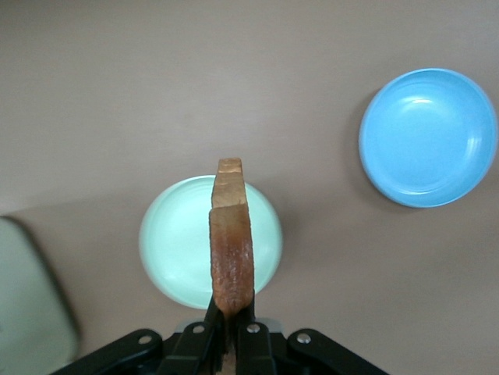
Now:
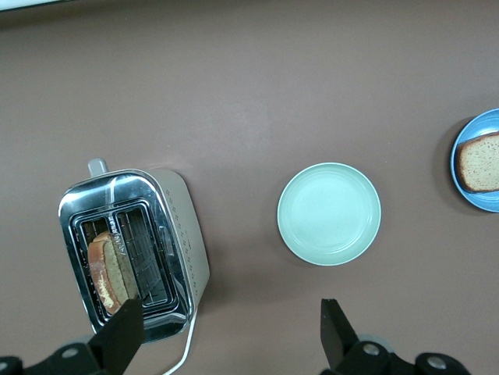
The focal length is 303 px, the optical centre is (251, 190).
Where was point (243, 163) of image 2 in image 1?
[97, 191]
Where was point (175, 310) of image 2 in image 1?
out of view
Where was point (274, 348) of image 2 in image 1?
out of view
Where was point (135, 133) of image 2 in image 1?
out of view
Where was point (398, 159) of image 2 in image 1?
[296, 155]
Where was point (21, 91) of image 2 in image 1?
out of view
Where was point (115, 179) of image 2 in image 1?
out of view
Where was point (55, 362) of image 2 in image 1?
on the gripper
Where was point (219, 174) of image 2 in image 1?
[69, 210]
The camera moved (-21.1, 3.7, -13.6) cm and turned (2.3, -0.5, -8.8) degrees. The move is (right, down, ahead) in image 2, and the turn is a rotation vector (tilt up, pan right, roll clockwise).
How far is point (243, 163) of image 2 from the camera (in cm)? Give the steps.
In image 1: (97, 191)
Lens distortion: small
Without the rotation = (97, 191) rotated by (-2.3, 0.5, 8.8) degrees = (101, 180)
Shift in x = 101 - 243 = -142 px
Pixels from centre = 101 - 251 = -150 px
Depth = (focal length * move right - pixels from centre * move ahead) / shift = (303 * (-21.1) - (-150) * (-13.6)) / (-142) = (-6393.3 - 2040) / (-142) = -8433.3 / (-142) = 59.4 cm
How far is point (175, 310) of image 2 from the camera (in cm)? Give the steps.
In image 1: out of view, so can't triangulate
Depth ~ 42.7 cm
